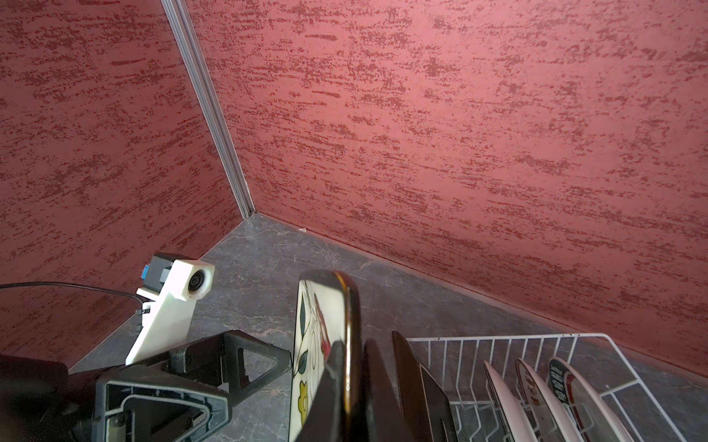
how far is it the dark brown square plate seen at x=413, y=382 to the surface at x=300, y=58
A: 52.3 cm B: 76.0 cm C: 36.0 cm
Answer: A: 52.3 cm
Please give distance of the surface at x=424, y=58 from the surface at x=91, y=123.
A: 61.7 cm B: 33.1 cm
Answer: A: 61.7 cm
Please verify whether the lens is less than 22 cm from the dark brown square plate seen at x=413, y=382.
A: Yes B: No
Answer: B: No
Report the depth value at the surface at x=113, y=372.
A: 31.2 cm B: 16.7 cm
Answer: B: 16.7 cm
